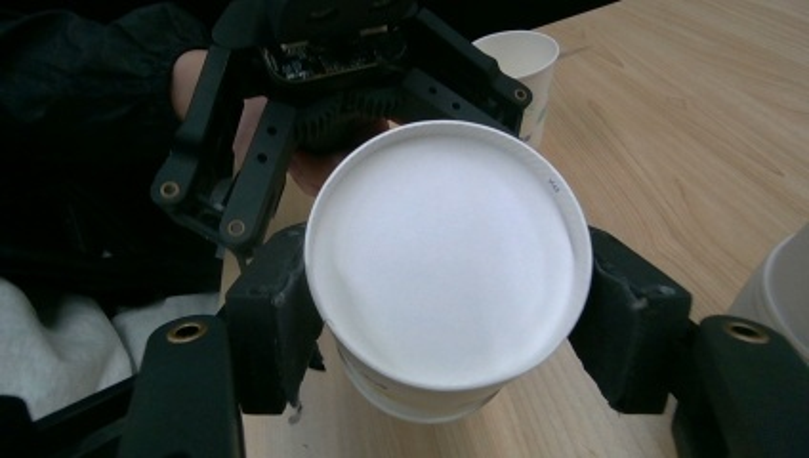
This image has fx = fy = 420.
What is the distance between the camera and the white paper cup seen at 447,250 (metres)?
0.082 metres.
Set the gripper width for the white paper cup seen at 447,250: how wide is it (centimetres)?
5.4 centimetres.
